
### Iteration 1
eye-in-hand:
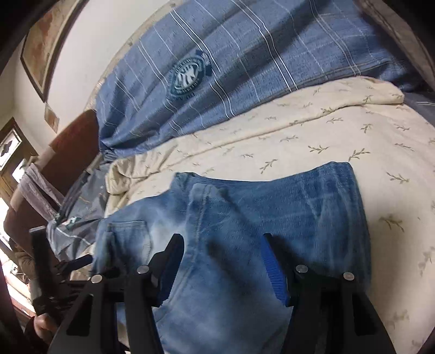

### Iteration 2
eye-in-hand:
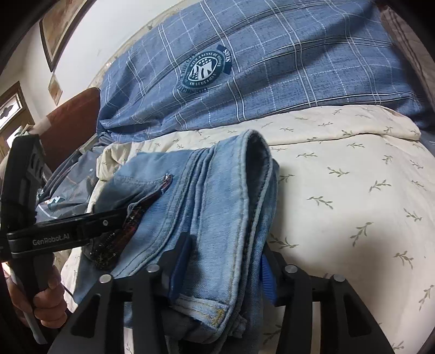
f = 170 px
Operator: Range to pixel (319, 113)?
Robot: About 24.2 centimeters.
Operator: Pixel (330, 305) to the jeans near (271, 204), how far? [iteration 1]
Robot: About 9.1 centimeters.
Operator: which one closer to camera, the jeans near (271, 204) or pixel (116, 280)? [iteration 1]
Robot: Pixel (116, 280).
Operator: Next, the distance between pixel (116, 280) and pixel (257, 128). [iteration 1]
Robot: About 29.1 centimeters.
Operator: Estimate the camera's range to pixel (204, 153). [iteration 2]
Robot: About 15.4 centimeters.
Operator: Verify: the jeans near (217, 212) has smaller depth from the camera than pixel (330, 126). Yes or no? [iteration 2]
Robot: Yes.
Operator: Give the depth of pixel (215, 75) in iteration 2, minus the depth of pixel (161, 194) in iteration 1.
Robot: 5.0 centimeters.
